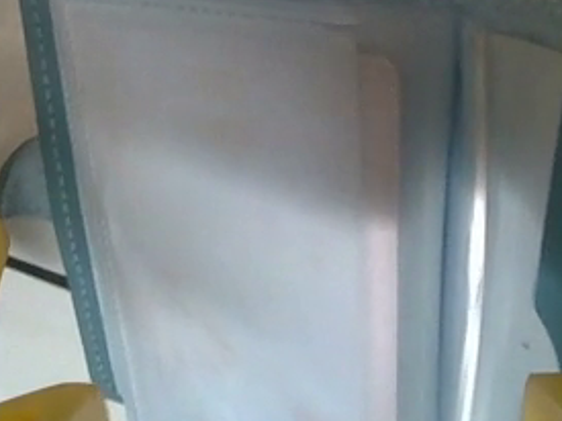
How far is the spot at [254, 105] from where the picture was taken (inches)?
Roughly 4.6 in.

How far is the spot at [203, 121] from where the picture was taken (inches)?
Roughly 4.8 in.

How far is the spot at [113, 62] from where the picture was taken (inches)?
Roughly 5.0 in.

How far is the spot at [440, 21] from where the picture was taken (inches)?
Roughly 3.9 in.

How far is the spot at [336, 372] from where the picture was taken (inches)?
Roughly 5.2 in.

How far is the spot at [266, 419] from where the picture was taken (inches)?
Roughly 5.8 in.

